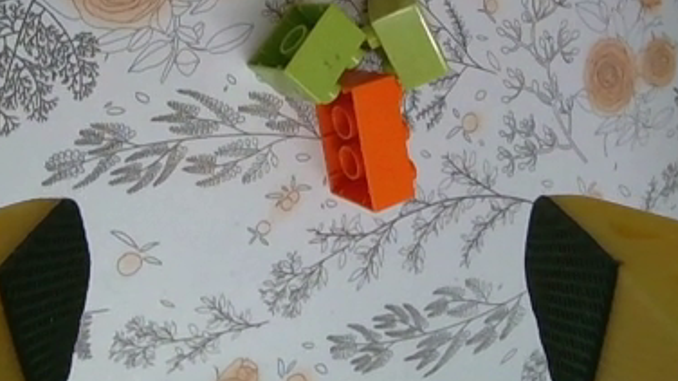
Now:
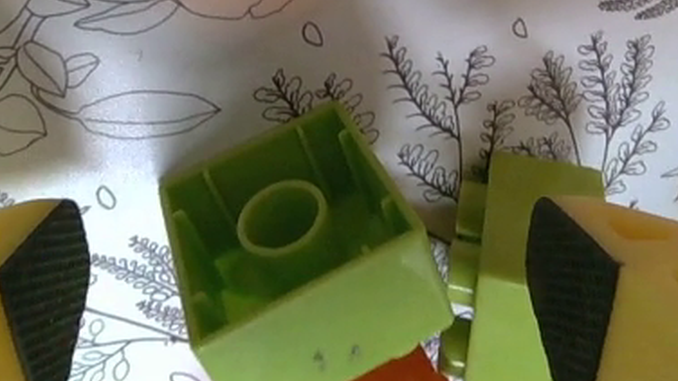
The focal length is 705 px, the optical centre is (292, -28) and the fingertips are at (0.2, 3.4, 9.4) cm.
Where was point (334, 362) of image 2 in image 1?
[333, 64]
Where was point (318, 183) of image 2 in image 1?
[301, 28]
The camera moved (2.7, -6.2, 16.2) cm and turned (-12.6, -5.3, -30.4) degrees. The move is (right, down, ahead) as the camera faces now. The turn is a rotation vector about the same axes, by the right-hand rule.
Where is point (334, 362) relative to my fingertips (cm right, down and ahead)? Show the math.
Match in image 1: (333, 64)
Lens distortion: small
With the camera's turn undone = (333, 64) rotated by (12.6, 5.3, 30.4) degrees = (384, -59)
Parallax in y = -59 - 362 = -421 px
Pixels from centre = -59 - (-28) = -31 px
Depth = (focal length × move down - pixels from centre × move ahead) / parallax = (705 × (-6.2) - (-31) × 16.2) / (-421) = (-4371 - (-502.2)) / (-421) = -3868.8 / (-421) = 9.2 cm
Right of the camera = (x - centre x) × depth / focal length = (334 - 292) × 9.2 / 705 = 0.5 cm
Down from the camera = (y - centre y) × depth / focal length = (362 - (-28)) × 9.2 / 705 = 5.1 cm
Offset = (right, down, depth) - fingertips = (0.5, 5.1, 9.2) - (0.2, 3.4, 9.4) = (0.3, 1.7, -0.2) cm
Would the fingertips close on that exact spot? maybe
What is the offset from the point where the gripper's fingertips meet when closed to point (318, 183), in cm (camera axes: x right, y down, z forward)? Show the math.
Match in image 1: (301, 28)
Lens distortion: small
With the camera's turn undone = (301, 28) rotated by (12.6, 5.3, 30.4) degrees = (375, -107)
Parallax in y = -107 - 183 = -290 px
Pixels from centre = -107 - (-28) = -79 px
Depth = (focal length × move down - pixels from centre × move ahead) / parallax = (705 × (-6.2) - (-79) × 16.2) / (-290) = (-4371 - (-1279.8)) / (-290) = -3091.2 / (-290) = 10.7 cm
Right of the camera = (x - centre x) × depth / focal length = (318 - 292) × 10.7 / 705 = 0.4 cm
Down from the camera = (y - centre y) × depth / focal length = (183 - (-28)) × 10.7 / 705 = 3.2 cm
Offset = (right, down, depth) - fingertips = (0.4, 3.2, 10.7) - (0.2, 3.4, 9.4) = (0.2, -0.2, 1.3) cm
Would the fingertips close on that exact spot? maybe
